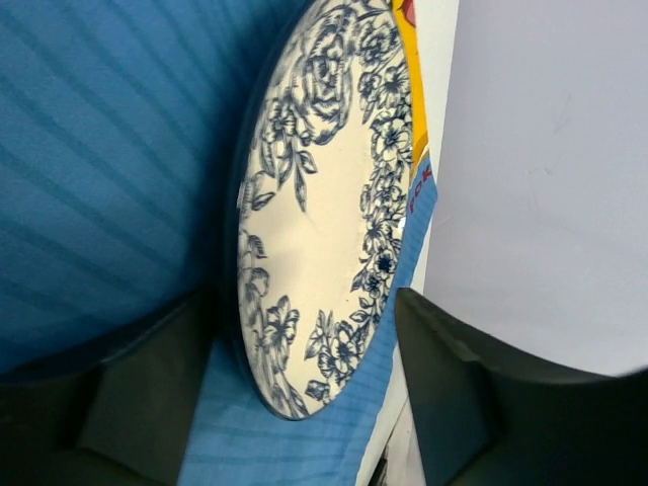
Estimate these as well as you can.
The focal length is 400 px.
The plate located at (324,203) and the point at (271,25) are 9.0 cm apart.
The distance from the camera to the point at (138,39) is 10.2 cm.
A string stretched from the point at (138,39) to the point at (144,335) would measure 7.6 cm.
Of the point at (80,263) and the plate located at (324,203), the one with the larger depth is the plate located at (324,203).
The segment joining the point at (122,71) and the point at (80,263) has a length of 5.0 cm.
